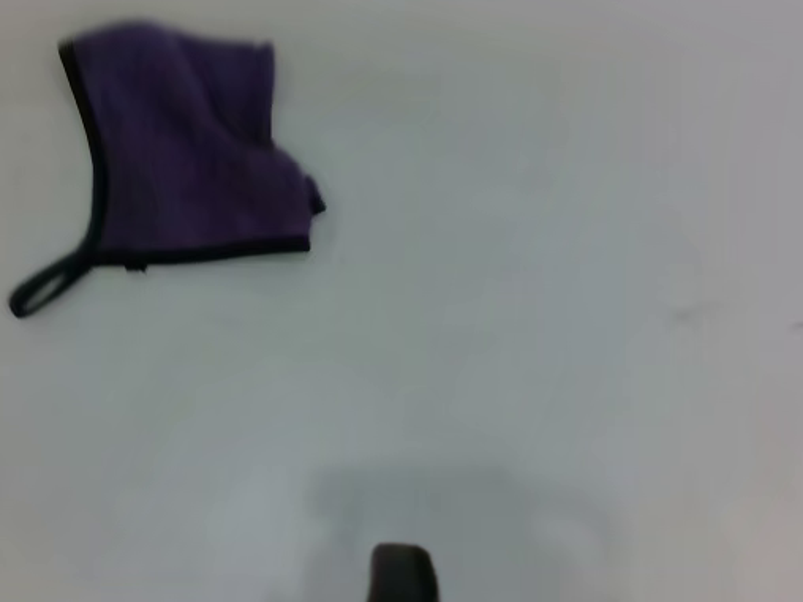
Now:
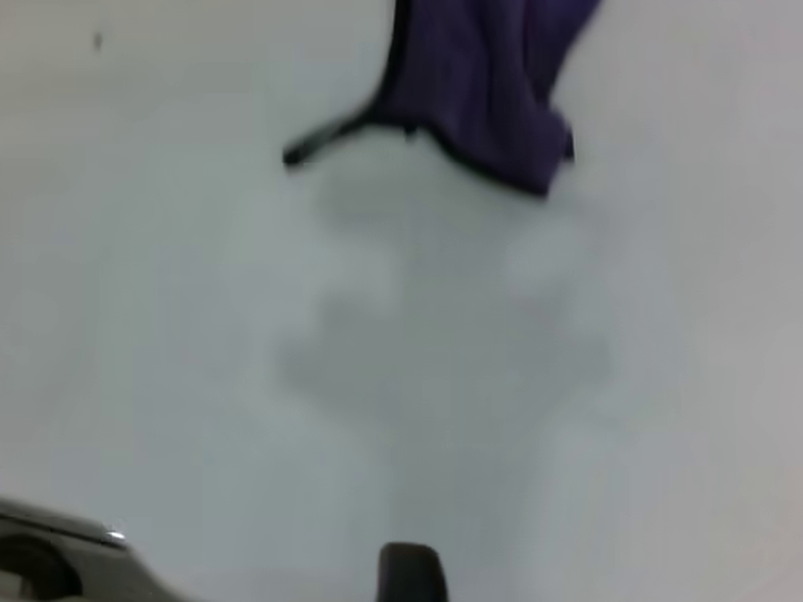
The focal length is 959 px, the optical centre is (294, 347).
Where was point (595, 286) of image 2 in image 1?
[470, 417]
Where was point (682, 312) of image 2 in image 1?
[565, 427]
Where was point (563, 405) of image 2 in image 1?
[469, 549]
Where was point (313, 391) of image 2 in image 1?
[198, 584]
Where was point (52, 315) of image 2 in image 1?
out of view
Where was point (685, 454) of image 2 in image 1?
[610, 579]
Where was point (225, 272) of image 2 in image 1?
[83, 471]
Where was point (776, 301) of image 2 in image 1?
[656, 399]
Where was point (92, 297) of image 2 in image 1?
out of view
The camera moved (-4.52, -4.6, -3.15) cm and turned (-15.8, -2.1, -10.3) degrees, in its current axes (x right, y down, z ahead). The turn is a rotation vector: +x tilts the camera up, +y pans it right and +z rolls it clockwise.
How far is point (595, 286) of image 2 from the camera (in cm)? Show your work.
Match in image 1: (470, 417)
Lens distortion: small
Corrected for the turn = (470, 417) rotated by (15.8, 2.1, 10.3) degrees = (518, 185)
Shift in y = 185 - 286 = -101 px
Pixels from centre = 185 - 347 = -162 px
Depth = (focal length · move down - pixels from centre · move ahead) / shift = (959 · (-4.6) - (-162) · (-3.15)) / (-101) = (-4411.4 - 510.3) / (-101) = -4921.7 / (-101) = 48.7 cm
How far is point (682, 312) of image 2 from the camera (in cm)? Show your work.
Match in image 1: (565, 427)
Lens distortion: small
Corrected for the turn = (565, 427) rotated by (15.8, 2.1, 10.3) degrees = (611, 213)
Shift in y = 213 - 312 = -99 px
Pixels from centre = 213 - 347 = -134 px
Depth = (focal length · move down - pixels from centre · move ahead) / shift = (959 · (-4.6) - (-134) · (-3.15)) / (-99) = (-4411.4 - 422.1) / (-99) = -4833.5 / (-99) = 48.8 cm
